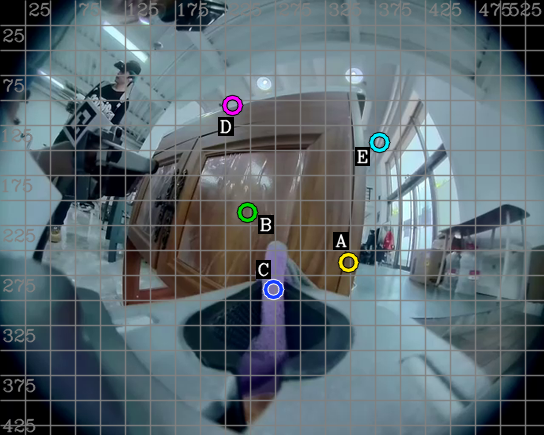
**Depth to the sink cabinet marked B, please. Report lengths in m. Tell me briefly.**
It's roughly 0.147 m from the lens.

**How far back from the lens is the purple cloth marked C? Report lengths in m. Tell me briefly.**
About 0.085 m from the camera.

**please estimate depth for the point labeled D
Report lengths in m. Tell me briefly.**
It's roughly 0.216 m from the lens.

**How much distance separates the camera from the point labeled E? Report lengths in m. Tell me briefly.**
Close to 3.860 m.

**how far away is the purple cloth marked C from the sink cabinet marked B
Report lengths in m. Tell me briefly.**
~0.089 m

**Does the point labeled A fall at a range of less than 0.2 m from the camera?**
yes

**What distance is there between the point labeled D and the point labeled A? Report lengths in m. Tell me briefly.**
My estimate is 0.343 m.

